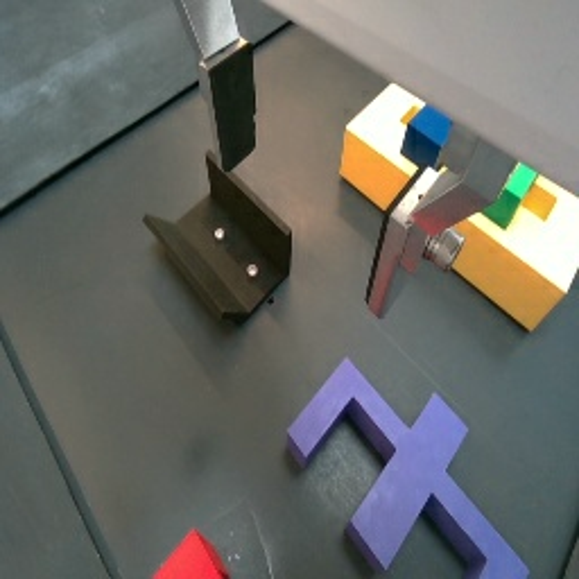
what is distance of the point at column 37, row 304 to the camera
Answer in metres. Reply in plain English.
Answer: The point at column 37, row 304 has a depth from the camera of 0.344 m.
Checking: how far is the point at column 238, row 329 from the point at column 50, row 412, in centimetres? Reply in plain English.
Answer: A straight line from the point at column 238, row 329 to the point at column 50, row 412 would be 16.8 cm long.
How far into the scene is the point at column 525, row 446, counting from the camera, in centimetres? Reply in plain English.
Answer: Looking through the camera, the point at column 525, row 446 is about 28.7 cm away.
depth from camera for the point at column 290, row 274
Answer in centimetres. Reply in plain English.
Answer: From the viewpoint of this photo, the point at column 290, row 274 is 36.1 cm away.
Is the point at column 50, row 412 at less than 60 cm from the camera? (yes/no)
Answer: Yes
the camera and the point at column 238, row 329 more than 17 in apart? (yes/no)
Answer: No
